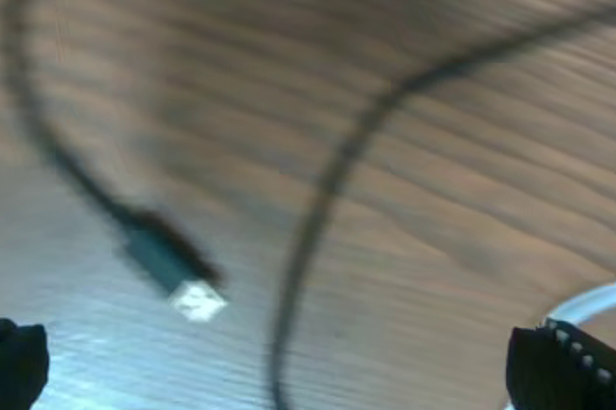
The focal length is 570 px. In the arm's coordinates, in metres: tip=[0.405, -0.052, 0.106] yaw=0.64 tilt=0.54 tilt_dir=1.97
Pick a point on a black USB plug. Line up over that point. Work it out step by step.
Black USB plug: at (161, 250)
Spot straight below the gripper: (236, 266)
Gap right in the image ≈ -0.027 m
Gap up in the image ≈ 0.007 m
Image right, in the arm's axes = (cos(yaw), sin(yaw)) = (cos(0.64), sin(0.64)) = (0.802, 0.597)
Image up, in the arm's axes = (-sin(yaw), cos(yaw)) = (-0.597, 0.802)
Move = gap right × image right + gap up × image up = -0.027 × (0.802, 0.597) + 0.007 × (-0.597, 0.802) = (-0.026, -0.011) m
New position = tip + move = (0.405, -0.052) + (-0.026, -0.011) = (0.379, -0.063) m
Distance to move = √((-0.026)² + (-0.011)²) = 0.028 m
Lined up before the move (within 0.02 m)? 0.028 ≥ 0.02, so no
